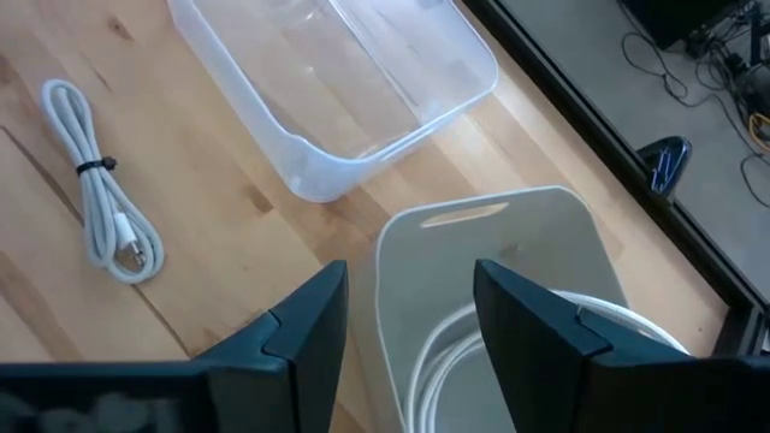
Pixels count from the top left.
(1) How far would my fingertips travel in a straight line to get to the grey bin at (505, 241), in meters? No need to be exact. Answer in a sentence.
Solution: The gap between the jaw tips and the grey bin at (505, 241) is about 0.17 meters.
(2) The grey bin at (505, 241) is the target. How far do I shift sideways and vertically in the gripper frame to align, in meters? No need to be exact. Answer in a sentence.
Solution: The sideways and vertical offset from the gripper's axis to the grey bin at (505, 241) is 0.07 meters to the right and 0.05 meters down.
